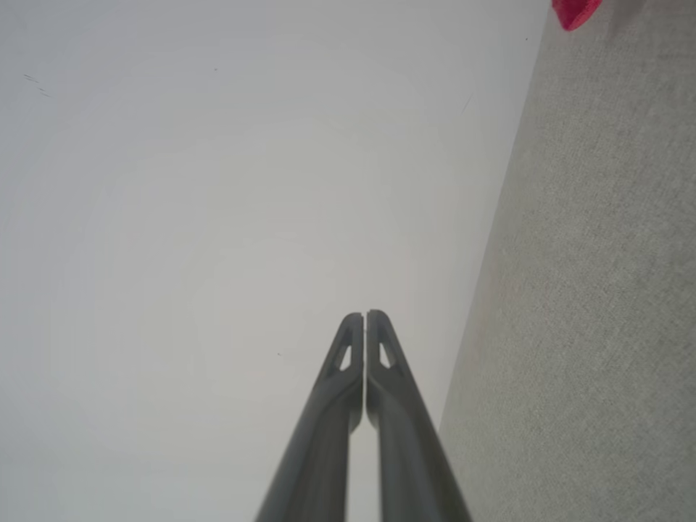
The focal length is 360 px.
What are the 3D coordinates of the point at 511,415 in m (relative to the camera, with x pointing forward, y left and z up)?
(0.301, -0.140, -0.132)

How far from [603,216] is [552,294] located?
70 millimetres

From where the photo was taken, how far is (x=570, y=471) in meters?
0.22

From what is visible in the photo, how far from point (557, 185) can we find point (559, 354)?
118mm

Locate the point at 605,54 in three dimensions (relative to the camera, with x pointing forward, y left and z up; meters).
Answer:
(0.208, -0.155, 0.125)

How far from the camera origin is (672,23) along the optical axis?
0.514 feet

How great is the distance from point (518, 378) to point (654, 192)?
183 mm

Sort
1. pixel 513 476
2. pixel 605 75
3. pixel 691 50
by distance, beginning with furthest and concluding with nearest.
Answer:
1. pixel 513 476
2. pixel 605 75
3. pixel 691 50

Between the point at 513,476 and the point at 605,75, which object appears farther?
the point at 513,476

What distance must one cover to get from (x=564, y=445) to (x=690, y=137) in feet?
0.62

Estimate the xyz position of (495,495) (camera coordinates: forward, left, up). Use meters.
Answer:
(0.330, -0.139, -0.221)

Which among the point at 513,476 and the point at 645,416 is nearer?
the point at 645,416

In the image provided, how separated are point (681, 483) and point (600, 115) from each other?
0.19m

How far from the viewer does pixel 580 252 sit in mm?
219

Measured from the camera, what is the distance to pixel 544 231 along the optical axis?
267mm

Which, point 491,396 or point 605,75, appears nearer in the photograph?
point 605,75

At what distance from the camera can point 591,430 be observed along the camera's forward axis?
0.20 m

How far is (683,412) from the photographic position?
14.4 cm

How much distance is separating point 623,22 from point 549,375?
223 millimetres

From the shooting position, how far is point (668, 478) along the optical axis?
0.489 feet

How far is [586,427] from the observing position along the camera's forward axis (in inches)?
8.03

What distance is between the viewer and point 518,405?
290 mm

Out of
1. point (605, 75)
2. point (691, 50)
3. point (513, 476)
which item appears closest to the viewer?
point (691, 50)
